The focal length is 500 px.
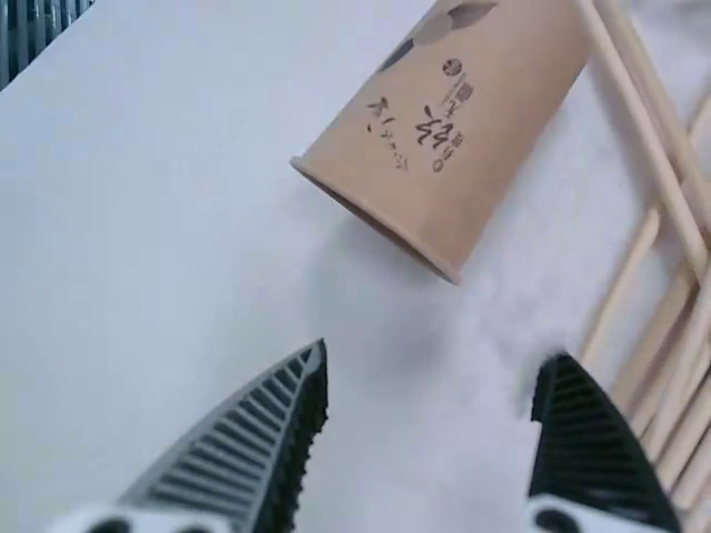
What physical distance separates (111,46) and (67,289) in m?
0.165

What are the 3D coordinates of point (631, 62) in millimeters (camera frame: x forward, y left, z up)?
(175, -96, 71)

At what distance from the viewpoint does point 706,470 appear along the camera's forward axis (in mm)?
148

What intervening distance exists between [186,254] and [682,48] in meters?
0.237

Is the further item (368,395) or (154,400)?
(154,400)

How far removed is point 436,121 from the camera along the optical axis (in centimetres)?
13.2

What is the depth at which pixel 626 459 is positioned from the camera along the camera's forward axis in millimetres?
87

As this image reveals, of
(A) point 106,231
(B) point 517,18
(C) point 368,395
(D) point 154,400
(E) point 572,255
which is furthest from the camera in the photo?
(A) point 106,231

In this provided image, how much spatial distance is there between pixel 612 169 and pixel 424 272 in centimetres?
7.6

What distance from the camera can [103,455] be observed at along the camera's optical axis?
277 millimetres

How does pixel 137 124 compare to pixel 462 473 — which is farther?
pixel 137 124

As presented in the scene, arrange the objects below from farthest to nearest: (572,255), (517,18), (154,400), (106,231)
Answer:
(106,231) > (154,400) > (572,255) > (517,18)

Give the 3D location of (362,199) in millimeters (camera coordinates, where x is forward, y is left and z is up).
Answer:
(129, -2, 18)

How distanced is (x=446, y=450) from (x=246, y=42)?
0.231 meters

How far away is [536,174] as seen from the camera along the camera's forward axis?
187 mm

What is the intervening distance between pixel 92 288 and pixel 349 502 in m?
0.207

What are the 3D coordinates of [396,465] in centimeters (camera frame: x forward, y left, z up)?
(19.4, -1.5, -7.6)

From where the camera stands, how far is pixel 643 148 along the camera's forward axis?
167mm

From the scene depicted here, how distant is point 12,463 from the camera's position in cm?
31.8

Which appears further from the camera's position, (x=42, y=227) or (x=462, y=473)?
(x=42, y=227)

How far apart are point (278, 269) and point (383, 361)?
0.231 feet

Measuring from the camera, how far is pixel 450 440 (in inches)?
7.30

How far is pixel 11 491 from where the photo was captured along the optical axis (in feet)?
1.030
